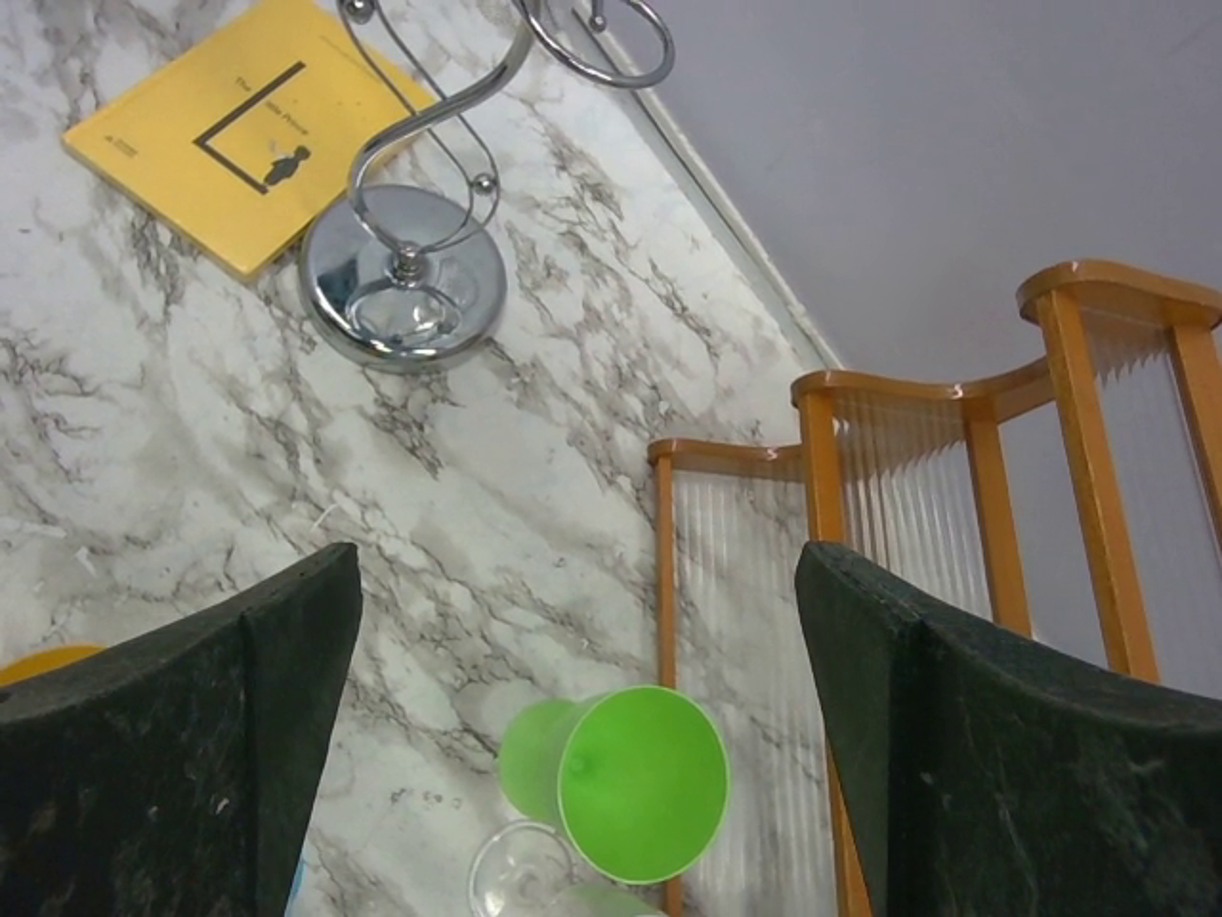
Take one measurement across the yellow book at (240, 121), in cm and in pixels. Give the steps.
Physical span: about 14.8 cm
Edges: (178, 59), (324, 205)
Apparent span = sqrt((324 - 178)^2 + (205 - 59)^2) = 206 px
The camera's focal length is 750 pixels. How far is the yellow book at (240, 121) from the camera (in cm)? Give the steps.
Distance from the camera = focal length * physical span / apparent span = 750 * 14.8 / 206 = 53.9 cm
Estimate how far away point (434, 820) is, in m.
0.45
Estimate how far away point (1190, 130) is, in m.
0.41
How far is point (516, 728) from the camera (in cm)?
48.3
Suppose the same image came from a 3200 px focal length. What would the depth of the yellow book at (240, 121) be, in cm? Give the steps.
Distance from the camera = focal length * physical span / apparent span = 3200 * 14.8 / 206 = 229.9 cm
